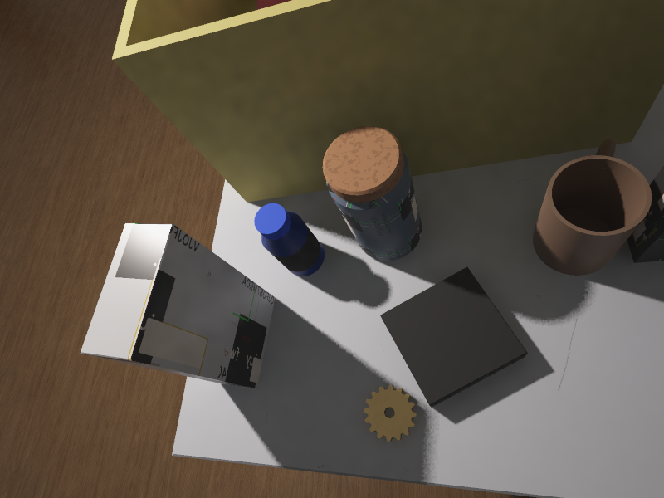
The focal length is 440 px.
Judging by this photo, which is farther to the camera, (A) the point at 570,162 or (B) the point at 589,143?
(B) the point at 589,143

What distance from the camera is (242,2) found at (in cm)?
54.7

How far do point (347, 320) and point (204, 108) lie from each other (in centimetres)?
23.1

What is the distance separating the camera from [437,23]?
293 mm

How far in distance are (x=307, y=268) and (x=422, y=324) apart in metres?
0.127

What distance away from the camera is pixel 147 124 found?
1717 mm

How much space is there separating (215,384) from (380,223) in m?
0.236

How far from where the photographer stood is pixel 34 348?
144.3 cm

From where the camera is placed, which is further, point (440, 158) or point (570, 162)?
point (440, 158)

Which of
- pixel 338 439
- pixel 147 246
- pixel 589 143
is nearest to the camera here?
pixel 147 246

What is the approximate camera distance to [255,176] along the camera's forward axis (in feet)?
1.517

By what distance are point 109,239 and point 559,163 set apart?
4.917 ft

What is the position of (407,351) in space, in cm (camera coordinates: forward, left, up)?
(37.5, -6.5, -8.8)

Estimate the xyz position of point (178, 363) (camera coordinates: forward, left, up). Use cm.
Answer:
(30.7, 10.8, -8.1)

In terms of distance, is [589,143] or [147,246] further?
[589,143]

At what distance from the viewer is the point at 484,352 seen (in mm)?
357

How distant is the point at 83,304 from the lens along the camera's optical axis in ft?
4.779

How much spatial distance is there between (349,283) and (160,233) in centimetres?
20.0

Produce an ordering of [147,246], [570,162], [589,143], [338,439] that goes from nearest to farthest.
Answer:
[147,246] < [570,162] < [338,439] < [589,143]

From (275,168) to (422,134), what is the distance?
152 millimetres

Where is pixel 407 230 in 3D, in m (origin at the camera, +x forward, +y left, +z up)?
(0.386, -0.067, 0.017)

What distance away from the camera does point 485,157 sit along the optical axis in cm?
43.4

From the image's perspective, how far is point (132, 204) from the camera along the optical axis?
1.571 m
